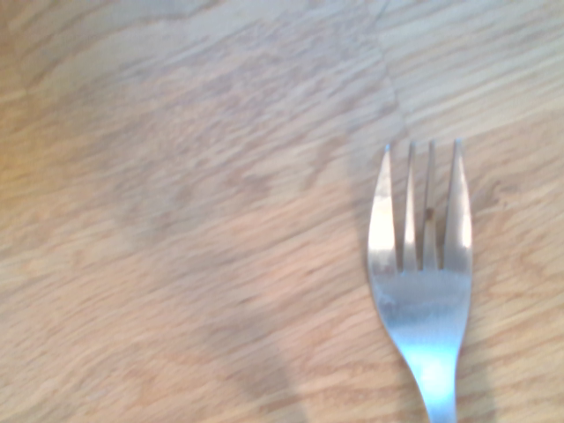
Input: Let me check the distance from the fork @ 422,282 to the surface at 186,30. [meters] Answer in a sentence.
Output: The segment joining the fork @ 422,282 and the surface at 186,30 has a length of 0.089 m.
Input: Estimate the distance between the camera and the surface at 361,176. [meters] Answer in a sentence.
Output: Along the camera's viewing axis, the surface at 361,176 is 0.138 m out.
Input: Range to the surface at 459,299? [meters] Answer in a sentence.
Output: The depth of the surface at 459,299 is 0.134 m.
